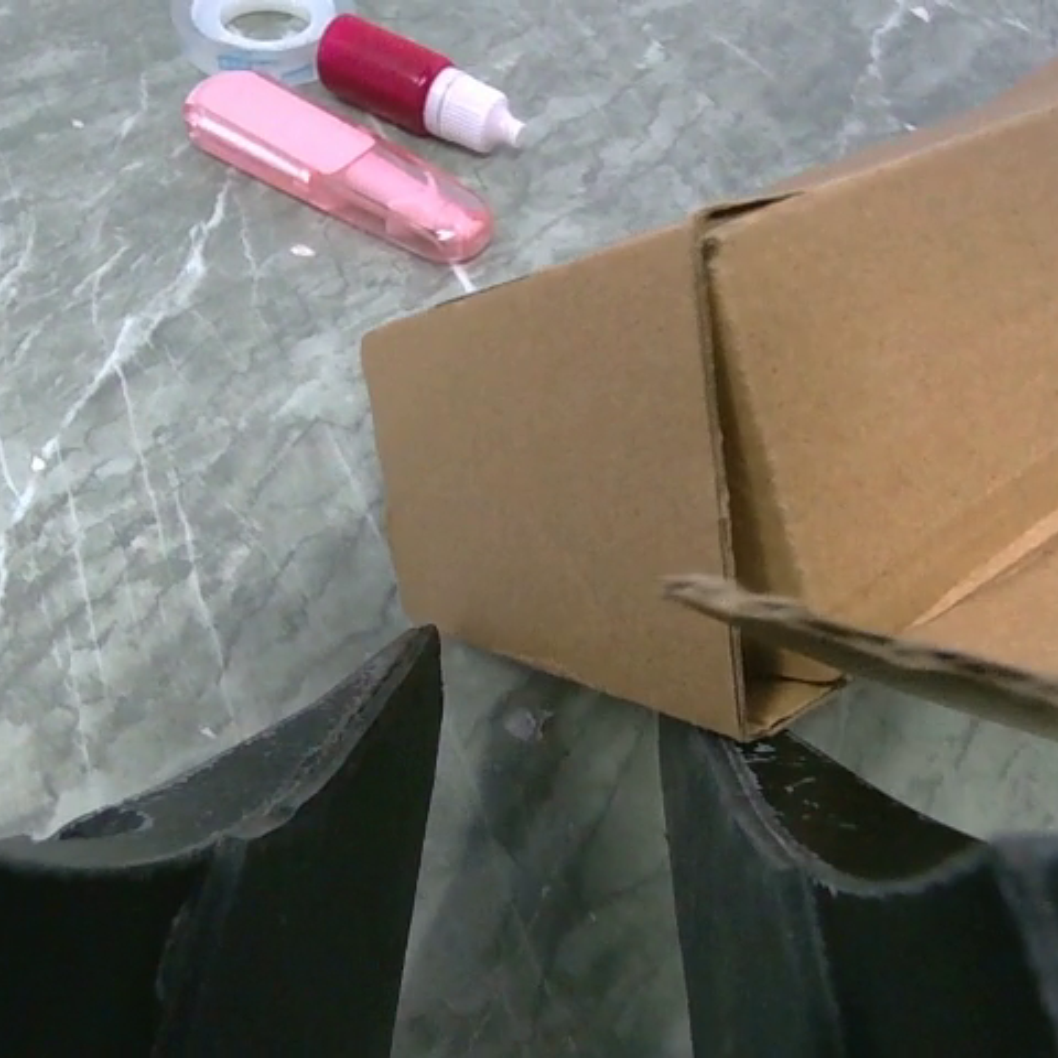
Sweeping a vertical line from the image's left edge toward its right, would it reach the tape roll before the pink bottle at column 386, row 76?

Yes.

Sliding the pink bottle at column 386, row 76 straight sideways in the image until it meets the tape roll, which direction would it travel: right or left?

Left.

